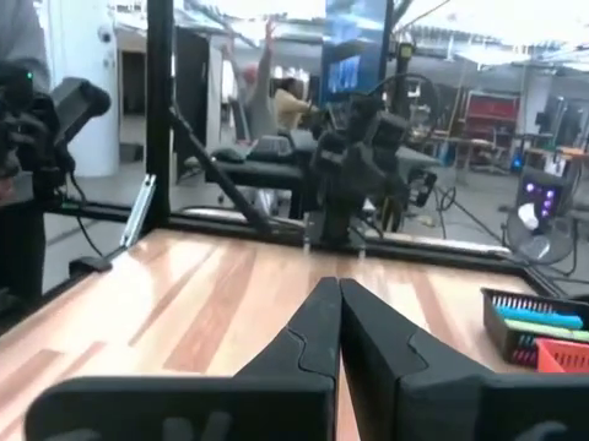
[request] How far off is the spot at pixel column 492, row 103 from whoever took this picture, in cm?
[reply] 419.8 centimetres.
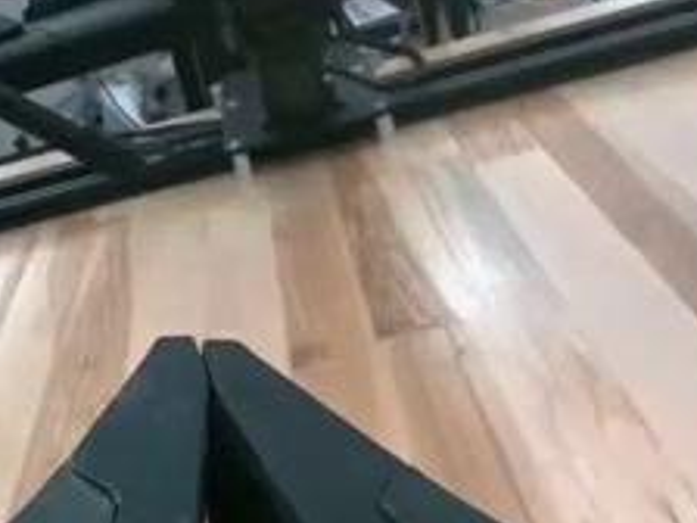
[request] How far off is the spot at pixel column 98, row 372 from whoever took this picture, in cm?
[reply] 53.3 centimetres.
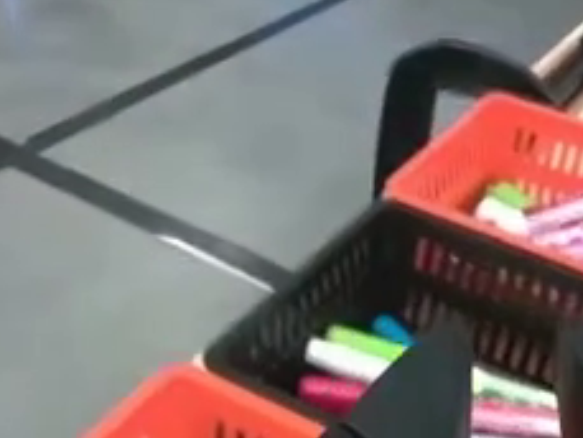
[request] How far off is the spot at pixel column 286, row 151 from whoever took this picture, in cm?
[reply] 210.3 centimetres.
